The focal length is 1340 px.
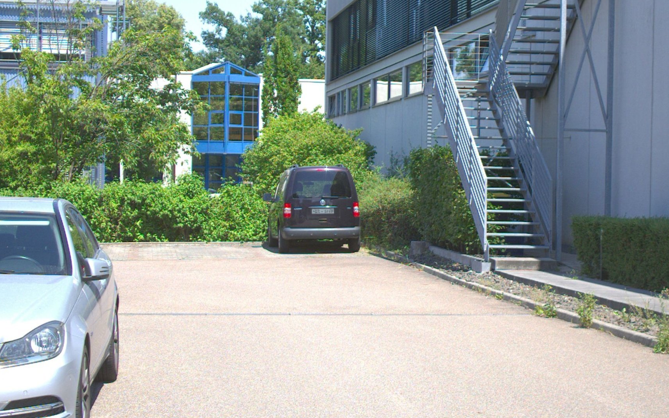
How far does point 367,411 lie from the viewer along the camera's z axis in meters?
9.25

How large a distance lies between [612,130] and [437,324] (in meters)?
8.70

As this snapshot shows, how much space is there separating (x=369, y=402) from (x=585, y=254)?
15049 millimetres

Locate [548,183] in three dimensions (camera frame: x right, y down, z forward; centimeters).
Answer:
(357, -43, 2233)

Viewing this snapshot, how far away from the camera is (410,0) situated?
42239 mm

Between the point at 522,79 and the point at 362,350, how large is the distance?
12.3m

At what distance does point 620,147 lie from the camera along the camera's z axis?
862 inches

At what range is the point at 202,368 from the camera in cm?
1140

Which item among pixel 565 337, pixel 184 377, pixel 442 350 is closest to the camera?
pixel 184 377

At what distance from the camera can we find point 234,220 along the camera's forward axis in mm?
32267

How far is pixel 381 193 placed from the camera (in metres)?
32.8

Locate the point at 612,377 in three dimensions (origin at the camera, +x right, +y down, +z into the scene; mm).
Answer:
(2337, 1407, 11289)

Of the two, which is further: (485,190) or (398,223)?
(398,223)

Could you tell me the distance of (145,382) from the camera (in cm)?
1047

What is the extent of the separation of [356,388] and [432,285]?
1080cm

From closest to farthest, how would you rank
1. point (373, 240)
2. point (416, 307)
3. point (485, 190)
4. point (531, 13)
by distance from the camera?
point (416, 307) → point (485, 190) → point (531, 13) → point (373, 240)

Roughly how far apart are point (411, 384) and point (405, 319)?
17.4 feet

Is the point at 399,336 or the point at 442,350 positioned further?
the point at 399,336

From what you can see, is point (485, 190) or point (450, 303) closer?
point (450, 303)

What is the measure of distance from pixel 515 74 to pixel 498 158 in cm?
270

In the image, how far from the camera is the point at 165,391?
10058 mm

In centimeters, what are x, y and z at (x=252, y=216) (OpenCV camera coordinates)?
(-198, 17, 3240)

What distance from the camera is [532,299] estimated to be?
17690 mm
